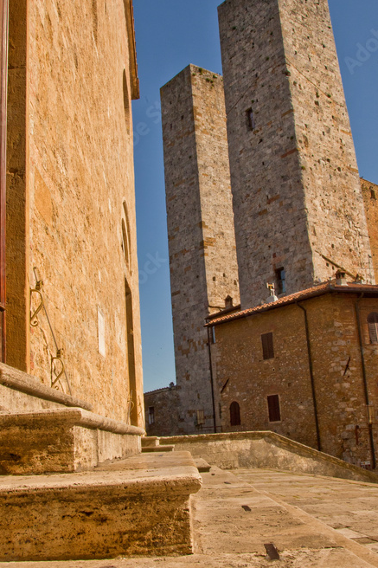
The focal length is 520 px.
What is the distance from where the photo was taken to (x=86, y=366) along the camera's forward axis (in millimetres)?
5053

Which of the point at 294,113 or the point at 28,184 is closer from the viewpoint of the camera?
the point at 28,184

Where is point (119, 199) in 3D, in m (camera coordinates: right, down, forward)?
(-1.14, -1.38, 8.68)

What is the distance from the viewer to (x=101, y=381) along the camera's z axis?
19.4 ft

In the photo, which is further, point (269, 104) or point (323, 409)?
point (269, 104)

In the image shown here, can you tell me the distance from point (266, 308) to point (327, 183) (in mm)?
5496

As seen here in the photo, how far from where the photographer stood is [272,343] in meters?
17.4

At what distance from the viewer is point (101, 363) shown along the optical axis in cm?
594

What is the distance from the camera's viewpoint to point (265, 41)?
20251 mm

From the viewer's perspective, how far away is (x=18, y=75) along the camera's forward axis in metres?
3.68

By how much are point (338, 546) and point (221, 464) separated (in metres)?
8.27

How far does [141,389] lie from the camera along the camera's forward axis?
9.83 metres

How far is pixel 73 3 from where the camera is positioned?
5379 millimetres

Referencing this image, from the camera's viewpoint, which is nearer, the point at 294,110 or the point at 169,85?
the point at 294,110

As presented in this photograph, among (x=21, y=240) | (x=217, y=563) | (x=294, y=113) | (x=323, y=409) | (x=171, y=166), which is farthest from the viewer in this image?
(x=171, y=166)

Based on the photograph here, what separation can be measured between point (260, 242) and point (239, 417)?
6.41 metres

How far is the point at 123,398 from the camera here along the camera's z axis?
26.6ft

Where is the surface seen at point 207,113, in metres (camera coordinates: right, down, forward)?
(0.95, -8.88, 27.80)

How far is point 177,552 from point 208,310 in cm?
2280

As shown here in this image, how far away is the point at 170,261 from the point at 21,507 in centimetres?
2548

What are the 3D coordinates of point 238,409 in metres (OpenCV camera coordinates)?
(1.72, 4.40, 18.10)

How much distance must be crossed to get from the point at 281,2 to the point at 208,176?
8682 mm

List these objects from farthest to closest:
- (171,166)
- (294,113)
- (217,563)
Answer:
(171,166) > (294,113) > (217,563)
